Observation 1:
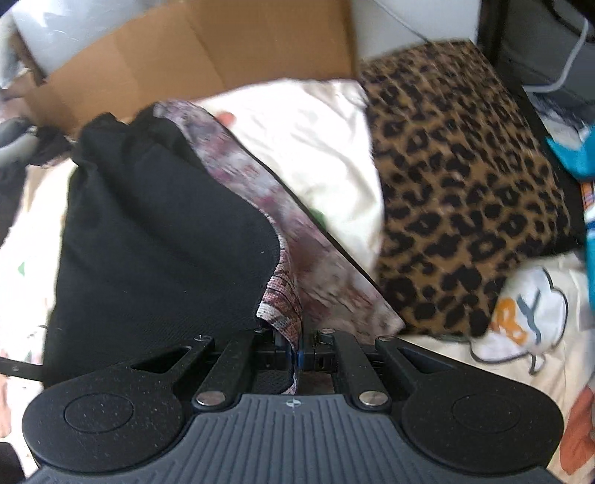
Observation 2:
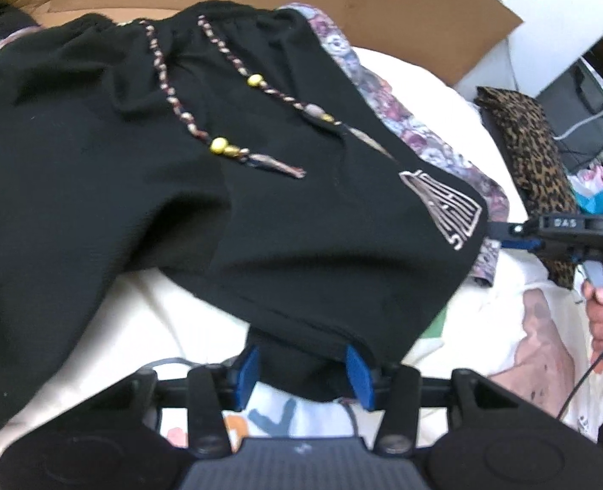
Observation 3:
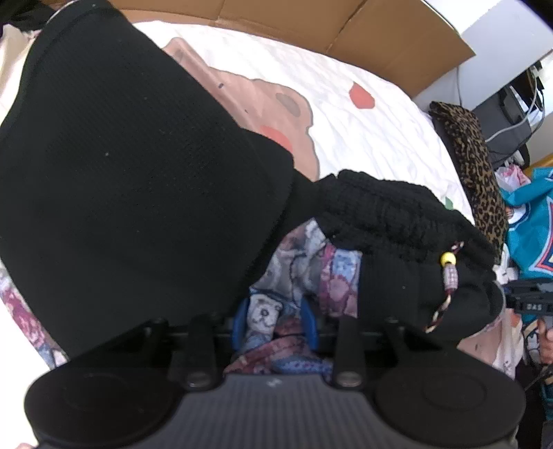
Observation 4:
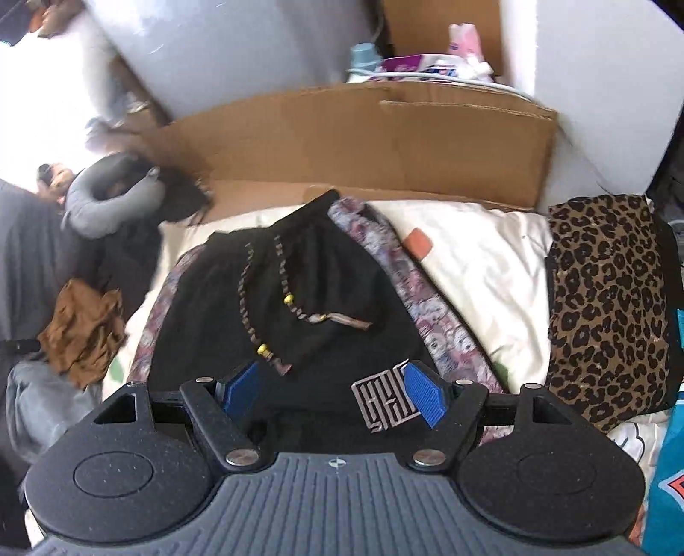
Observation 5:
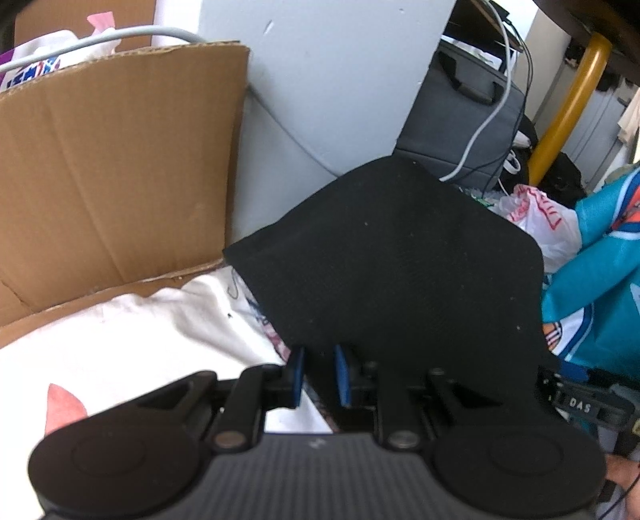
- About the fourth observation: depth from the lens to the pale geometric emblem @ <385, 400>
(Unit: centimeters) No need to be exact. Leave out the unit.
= 39
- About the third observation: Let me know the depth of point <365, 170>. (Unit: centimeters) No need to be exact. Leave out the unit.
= 28
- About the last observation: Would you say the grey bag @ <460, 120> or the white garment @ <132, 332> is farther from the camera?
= grey bag
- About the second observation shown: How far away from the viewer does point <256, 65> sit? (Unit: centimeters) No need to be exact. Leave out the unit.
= 25
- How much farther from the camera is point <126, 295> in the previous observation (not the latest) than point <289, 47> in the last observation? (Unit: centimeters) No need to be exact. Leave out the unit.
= 43
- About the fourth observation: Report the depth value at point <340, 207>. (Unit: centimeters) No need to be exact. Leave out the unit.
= 51
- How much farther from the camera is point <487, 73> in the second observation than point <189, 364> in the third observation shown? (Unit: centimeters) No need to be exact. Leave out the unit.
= 34
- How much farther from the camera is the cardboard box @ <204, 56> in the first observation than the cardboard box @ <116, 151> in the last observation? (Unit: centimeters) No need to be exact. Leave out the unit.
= 23
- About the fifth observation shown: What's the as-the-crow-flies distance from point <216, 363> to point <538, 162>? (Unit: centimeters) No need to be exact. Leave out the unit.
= 95
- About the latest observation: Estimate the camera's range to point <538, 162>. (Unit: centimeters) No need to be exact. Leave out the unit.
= 65
